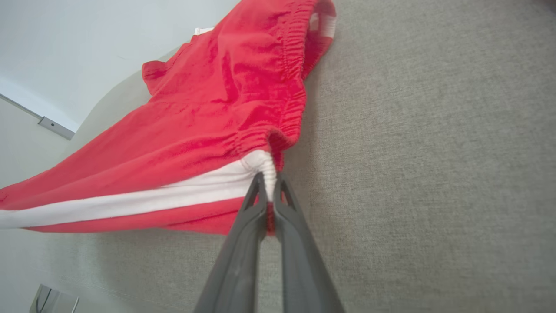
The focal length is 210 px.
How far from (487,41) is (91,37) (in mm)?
926

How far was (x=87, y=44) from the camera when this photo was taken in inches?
25.58

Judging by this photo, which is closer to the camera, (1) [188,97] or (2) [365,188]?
(2) [365,188]

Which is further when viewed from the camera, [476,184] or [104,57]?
[104,57]

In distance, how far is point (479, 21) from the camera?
11.4 centimetres

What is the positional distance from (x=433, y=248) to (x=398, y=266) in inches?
0.65

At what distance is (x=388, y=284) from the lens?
0.298 ft

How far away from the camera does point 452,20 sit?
0.399ft

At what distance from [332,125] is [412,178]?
53 mm

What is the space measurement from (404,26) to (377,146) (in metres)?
0.088

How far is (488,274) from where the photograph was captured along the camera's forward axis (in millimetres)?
76

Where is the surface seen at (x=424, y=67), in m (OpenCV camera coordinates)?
(0.084, -0.051, 0.119)

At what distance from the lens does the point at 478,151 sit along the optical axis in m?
0.092

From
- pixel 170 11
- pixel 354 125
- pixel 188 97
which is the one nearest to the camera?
pixel 354 125

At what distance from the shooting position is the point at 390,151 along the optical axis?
111 millimetres

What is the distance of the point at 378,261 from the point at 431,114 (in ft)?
0.257

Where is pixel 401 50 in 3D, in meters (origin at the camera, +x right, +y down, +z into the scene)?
(0.077, -0.066, 0.130)

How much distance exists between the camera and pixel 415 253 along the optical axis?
9.0 centimetres

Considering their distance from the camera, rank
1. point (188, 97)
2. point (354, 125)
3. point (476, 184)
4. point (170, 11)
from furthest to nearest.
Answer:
point (170, 11) → point (188, 97) → point (354, 125) → point (476, 184)

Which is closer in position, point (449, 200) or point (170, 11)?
point (449, 200)

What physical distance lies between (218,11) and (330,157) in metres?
0.594

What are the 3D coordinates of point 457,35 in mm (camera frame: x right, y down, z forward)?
(103, -70, 116)

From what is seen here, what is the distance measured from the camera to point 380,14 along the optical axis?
15.0cm
